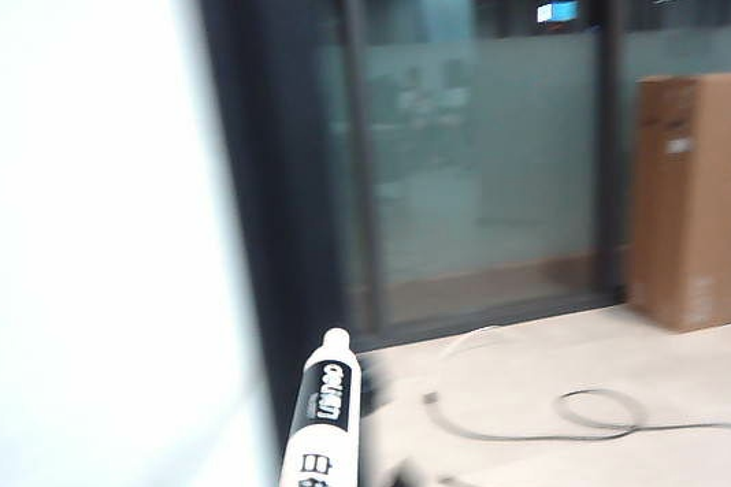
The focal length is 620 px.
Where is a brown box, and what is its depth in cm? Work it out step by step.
Pixel: (711, 162)
Edge pixels: (703, 326), (716, 75)
Apparent span = √((716 - 703)² + (326 - 75)²) = 251 px
Physical span ≈ 95.8 cm
Depth = focal length × physical span / apparent span = 620 × 95.8 / 251 = 236.6 cm
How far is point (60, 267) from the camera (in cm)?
19.2
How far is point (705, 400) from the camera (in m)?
2.069
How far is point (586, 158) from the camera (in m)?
2.551
